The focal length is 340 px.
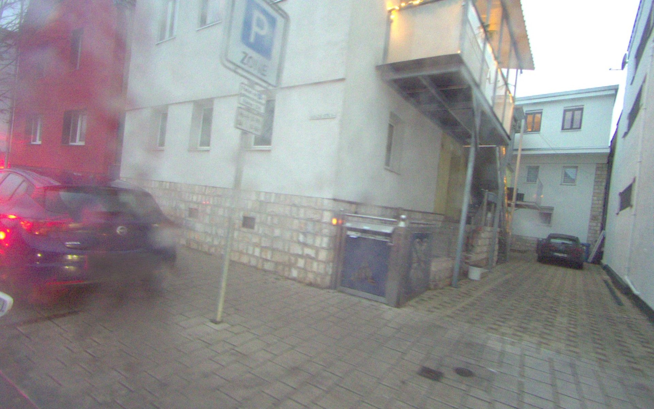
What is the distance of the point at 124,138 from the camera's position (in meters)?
10.0

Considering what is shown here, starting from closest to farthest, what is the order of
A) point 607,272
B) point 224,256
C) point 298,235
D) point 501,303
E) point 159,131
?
1. point 298,235
2. point 501,303
3. point 224,256
4. point 159,131
5. point 607,272

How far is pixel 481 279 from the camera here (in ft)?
28.4

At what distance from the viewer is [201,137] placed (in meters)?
8.34

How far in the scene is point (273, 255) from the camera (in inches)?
249

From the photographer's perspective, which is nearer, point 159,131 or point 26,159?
point 159,131

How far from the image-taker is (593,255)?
742 inches

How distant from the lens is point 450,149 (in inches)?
409

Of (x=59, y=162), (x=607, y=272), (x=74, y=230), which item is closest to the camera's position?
(x=74, y=230)

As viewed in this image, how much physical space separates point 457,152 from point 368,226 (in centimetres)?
705

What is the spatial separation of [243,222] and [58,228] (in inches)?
143

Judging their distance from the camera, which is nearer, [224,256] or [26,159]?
[224,256]

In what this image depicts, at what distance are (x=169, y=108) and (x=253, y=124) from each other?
246 inches

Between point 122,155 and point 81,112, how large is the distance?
379 centimetres

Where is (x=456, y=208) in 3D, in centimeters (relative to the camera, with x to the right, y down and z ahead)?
(438, -19, 1154)

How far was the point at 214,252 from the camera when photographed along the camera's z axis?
289 inches

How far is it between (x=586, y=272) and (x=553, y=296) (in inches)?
352

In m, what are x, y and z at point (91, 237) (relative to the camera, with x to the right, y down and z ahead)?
(-2.56, 0.25, 3.63)

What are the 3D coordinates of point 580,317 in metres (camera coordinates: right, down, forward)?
(4.65, 1.85, 6.21)

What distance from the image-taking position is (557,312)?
6.36 meters

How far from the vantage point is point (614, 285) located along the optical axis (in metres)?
11.7

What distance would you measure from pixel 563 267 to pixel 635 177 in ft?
18.8

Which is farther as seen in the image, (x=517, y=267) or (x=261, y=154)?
(x=517, y=267)
